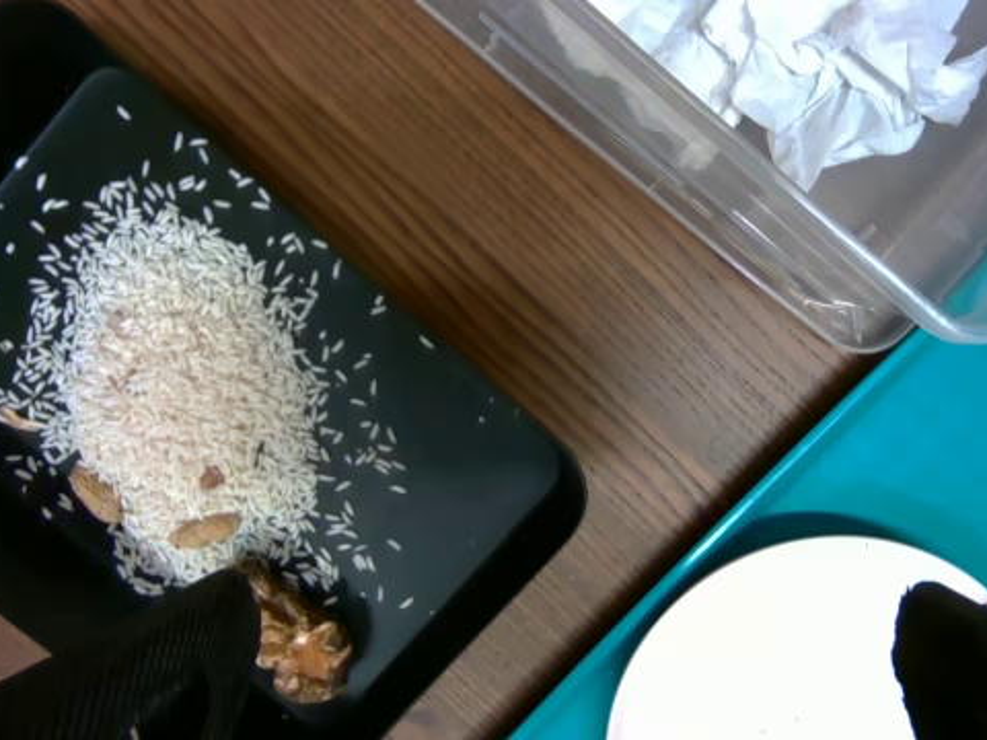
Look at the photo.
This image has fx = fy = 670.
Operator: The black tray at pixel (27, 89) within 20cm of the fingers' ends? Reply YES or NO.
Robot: NO
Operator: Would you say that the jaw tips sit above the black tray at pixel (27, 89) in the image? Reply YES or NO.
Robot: NO
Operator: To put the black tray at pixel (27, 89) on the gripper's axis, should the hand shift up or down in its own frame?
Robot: up
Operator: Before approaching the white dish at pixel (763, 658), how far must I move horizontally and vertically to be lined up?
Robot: 8.1cm to the right; 16.9cm down
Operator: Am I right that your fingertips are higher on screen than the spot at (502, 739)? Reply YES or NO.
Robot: YES
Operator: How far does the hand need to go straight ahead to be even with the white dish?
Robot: 13.7cm
